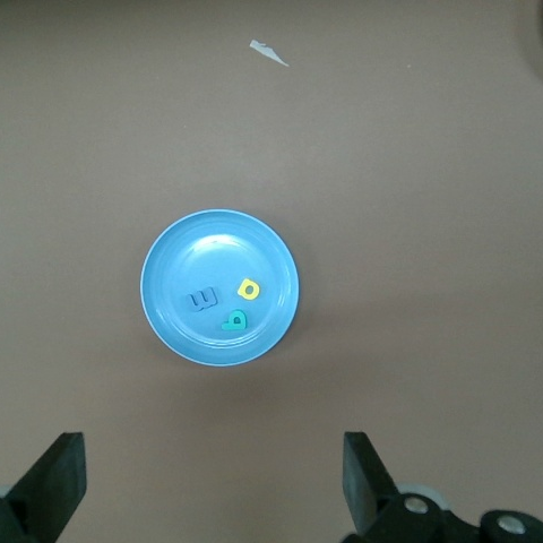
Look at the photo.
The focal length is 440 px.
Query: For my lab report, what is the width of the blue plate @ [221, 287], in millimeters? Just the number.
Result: 197
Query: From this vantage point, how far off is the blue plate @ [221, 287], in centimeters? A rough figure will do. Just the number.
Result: 57
